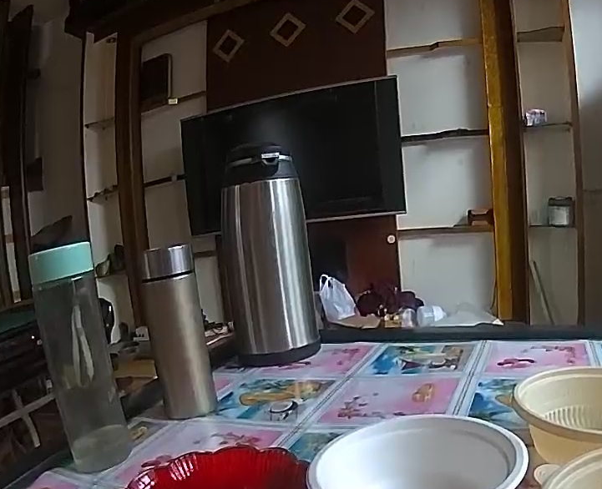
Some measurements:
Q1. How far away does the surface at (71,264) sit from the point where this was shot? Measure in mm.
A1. 443 mm

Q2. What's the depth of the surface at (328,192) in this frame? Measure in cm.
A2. 265 cm

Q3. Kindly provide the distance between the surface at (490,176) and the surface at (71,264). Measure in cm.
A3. 230 cm

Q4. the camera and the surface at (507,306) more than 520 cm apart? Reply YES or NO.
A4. NO

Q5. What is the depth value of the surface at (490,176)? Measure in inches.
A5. 95 in

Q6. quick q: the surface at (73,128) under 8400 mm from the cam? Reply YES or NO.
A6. YES

